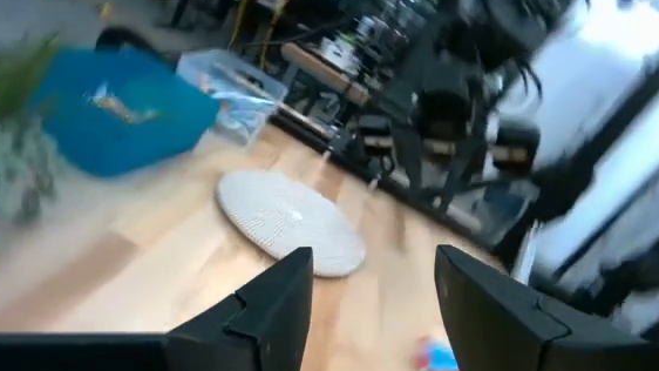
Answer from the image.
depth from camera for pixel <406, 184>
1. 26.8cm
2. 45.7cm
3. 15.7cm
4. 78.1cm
4.

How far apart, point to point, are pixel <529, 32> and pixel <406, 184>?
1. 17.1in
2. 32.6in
1.

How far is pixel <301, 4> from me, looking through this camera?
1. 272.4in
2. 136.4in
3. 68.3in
2.

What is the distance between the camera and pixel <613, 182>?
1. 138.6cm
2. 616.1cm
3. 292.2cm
3.

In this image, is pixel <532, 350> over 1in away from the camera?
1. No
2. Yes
2.

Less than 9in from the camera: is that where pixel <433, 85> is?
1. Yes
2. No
2.

